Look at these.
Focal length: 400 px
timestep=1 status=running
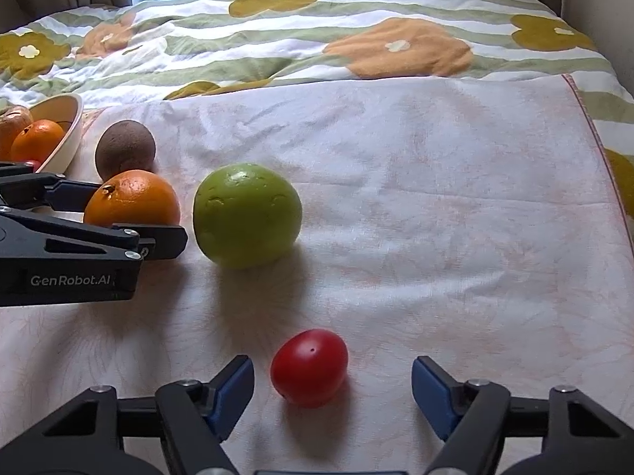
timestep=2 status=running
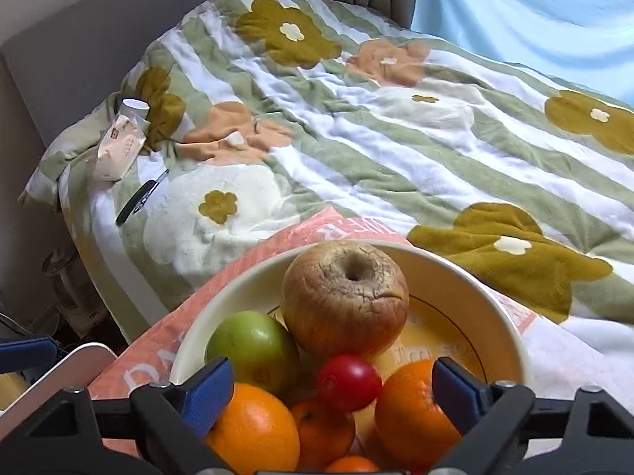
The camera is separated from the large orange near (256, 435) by 151 millimeters.
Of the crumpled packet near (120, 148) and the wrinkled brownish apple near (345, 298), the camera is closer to the wrinkled brownish apple.
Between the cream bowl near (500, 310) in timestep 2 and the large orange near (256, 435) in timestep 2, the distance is 150 millimeters.
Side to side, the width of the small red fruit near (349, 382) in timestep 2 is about 29 millimeters.
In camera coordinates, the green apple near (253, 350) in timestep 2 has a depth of 198 millimeters.
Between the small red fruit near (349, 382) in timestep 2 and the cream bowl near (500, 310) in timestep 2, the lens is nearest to the small red fruit.
